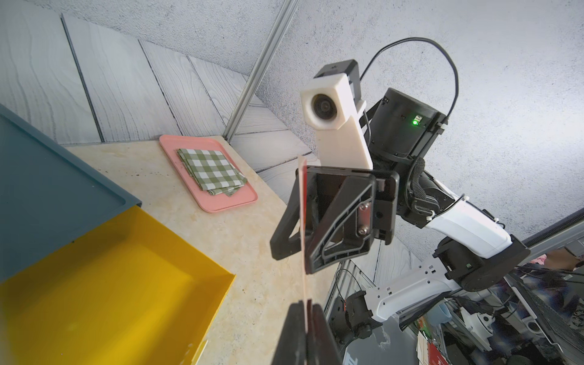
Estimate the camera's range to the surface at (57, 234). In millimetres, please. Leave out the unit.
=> 185
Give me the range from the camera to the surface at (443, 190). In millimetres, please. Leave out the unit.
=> 281
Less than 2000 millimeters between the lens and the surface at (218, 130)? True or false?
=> true
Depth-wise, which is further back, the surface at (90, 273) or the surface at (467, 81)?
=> surface at (467, 81)
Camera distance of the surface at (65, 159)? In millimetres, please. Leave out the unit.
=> 227
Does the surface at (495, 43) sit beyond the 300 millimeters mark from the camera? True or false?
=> true
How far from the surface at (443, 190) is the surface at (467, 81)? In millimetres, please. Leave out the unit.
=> 520
